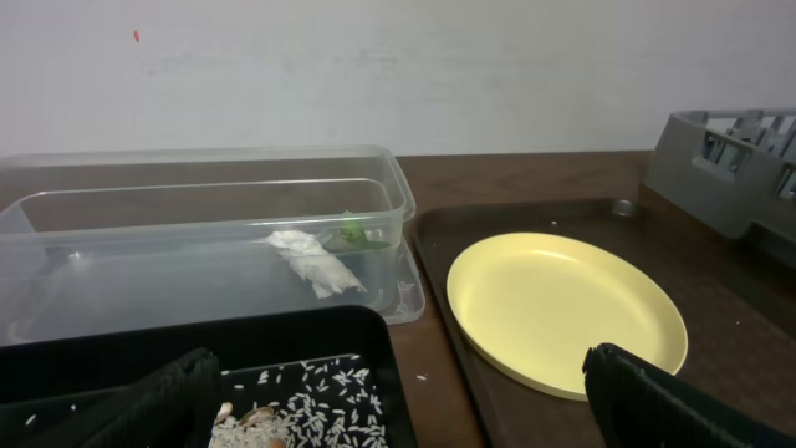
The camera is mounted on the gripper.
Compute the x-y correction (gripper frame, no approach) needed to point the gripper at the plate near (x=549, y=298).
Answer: Right by 13 cm / down by 14 cm
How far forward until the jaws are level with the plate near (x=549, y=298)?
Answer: 22 cm
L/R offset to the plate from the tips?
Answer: Right by 13 cm
